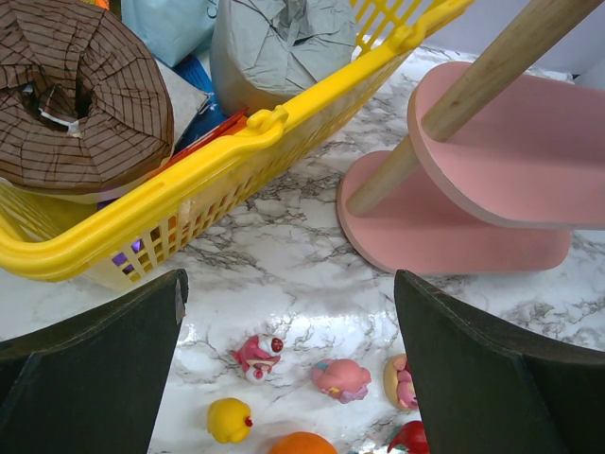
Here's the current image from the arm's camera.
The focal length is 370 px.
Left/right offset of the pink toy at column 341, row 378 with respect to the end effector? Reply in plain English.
The lateral shift required before the jaws line up with the pink toy at column 341, row 378 is 4.3 cm to the right.
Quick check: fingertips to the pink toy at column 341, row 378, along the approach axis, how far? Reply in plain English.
The along-axis distance from the fingertips to the pink toy at column 341, row 378 works out to 4.1 cm.
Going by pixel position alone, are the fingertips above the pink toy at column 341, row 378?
Yes.
